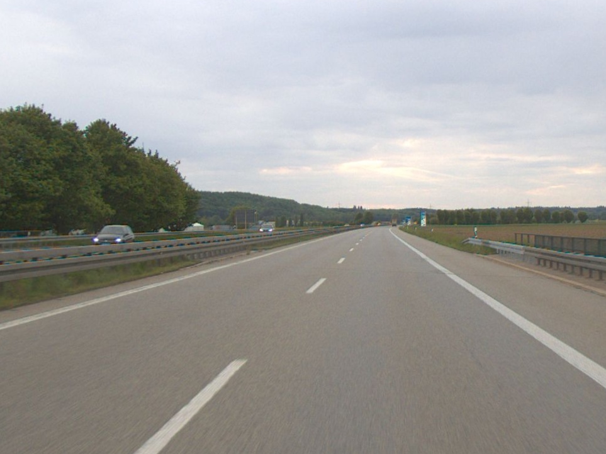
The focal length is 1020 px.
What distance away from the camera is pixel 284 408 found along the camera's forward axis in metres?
8.68

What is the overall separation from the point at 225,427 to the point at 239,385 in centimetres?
196

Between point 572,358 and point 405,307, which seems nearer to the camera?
point 572,358

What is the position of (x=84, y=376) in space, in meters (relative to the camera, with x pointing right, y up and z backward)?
(-2.19, -1.44, -10.50)

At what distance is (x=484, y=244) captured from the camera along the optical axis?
54083 millimetres

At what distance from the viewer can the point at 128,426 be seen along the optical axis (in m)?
7.88

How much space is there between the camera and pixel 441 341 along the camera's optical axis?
1354 centimetres

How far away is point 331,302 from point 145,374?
1012cm

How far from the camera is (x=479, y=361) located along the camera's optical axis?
1159 cm

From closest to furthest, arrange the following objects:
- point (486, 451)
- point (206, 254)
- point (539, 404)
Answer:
point (486, 451)
point (539, 404)
point (206, 254)

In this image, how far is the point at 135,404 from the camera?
8.85 metres

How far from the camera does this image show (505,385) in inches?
386

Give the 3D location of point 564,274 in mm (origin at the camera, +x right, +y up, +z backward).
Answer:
(7973, -1398, -30522)

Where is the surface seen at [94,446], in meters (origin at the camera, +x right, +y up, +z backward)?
(-1.42, -1.44, -7.19)

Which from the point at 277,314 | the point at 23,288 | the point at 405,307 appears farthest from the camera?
the point at 23,288

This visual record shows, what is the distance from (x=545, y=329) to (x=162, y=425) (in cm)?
871

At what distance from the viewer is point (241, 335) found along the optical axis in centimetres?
1431

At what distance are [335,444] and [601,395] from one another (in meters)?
3.19

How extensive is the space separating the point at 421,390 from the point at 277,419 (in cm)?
188

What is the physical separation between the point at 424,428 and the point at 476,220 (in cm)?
5220

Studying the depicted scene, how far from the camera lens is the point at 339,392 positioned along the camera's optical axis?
9.53 meters

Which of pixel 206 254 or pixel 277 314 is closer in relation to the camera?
pixel 277 314

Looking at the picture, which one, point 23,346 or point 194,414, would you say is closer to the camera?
point 194,414
